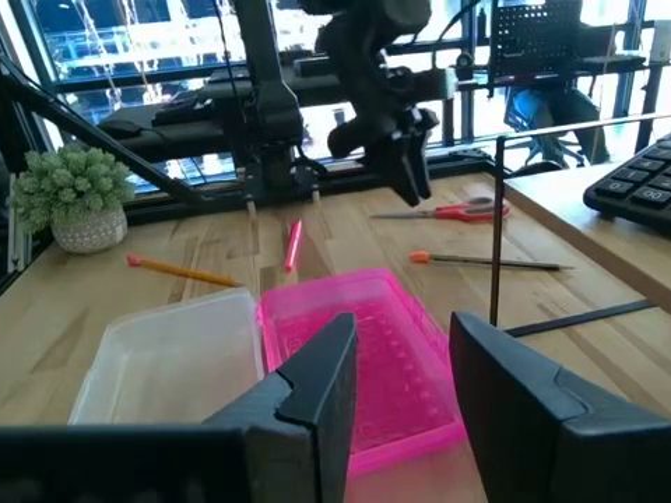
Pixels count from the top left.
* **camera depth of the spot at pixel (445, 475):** 11.1 in
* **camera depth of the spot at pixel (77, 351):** 17.9 in
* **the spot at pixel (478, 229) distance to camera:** 23.6 in
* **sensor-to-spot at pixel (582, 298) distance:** 17.0 in
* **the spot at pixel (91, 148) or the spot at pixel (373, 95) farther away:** the spot at pixel (91, 148)
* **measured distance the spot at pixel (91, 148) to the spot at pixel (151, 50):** 102.8 in
